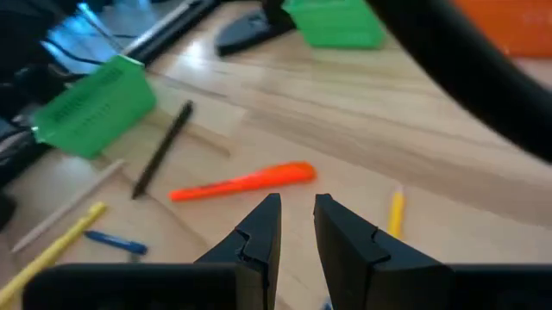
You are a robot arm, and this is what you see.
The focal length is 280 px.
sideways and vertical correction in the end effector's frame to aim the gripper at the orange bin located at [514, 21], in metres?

right by 0.165 m and up by 0.077 m

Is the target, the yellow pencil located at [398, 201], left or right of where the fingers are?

right

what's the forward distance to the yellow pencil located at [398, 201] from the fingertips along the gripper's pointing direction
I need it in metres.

roughly 0.065 m

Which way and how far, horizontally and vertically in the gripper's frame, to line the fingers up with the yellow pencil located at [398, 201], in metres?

right by 0.071 m and down by 0.036 m

